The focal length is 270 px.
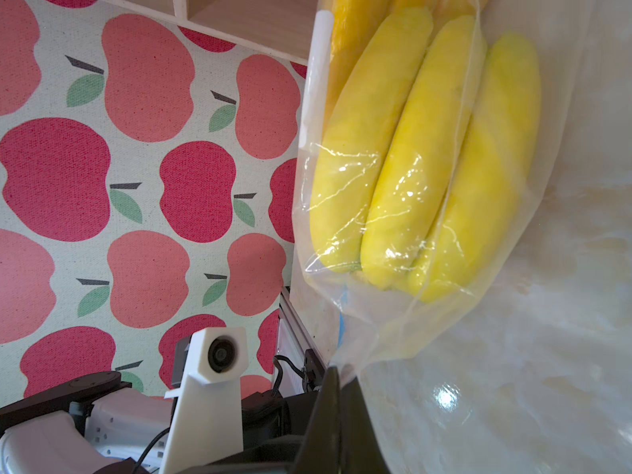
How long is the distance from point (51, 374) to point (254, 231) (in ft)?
1.446

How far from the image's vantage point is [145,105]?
495 millimetres

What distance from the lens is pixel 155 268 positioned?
1.845 feet

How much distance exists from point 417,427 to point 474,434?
0.190ft

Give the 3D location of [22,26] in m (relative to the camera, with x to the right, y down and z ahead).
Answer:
(-0.431, -0.291, 0.425)

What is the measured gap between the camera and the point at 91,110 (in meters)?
0.472

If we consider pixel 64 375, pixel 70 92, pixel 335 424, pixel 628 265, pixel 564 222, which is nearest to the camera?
pixel 335 424

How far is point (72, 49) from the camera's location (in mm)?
447

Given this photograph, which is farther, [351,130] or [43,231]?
[43,231]

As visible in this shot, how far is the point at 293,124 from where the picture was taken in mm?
586

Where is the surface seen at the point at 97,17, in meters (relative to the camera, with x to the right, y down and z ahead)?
(-0.347, -0.326, 0.448)

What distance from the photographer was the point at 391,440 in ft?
0.820

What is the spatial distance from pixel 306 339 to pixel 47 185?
496 mm

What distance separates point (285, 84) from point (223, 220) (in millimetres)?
298

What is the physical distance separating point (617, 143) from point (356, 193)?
0.398ft

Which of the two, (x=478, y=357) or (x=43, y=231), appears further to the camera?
(x=43, y=231)

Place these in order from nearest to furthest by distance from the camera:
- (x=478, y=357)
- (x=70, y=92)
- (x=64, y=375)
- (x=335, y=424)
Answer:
(x=335, y=424) → (x=478, y=357) → (x=70, y=92) → (x=64, y=375)

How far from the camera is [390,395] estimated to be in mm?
254

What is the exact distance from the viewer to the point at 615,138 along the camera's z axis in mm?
111

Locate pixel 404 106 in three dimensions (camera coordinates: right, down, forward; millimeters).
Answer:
(39, -54, 115)

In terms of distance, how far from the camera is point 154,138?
1.677 ft

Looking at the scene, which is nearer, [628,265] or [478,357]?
[628,265]

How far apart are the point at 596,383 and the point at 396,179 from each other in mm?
129
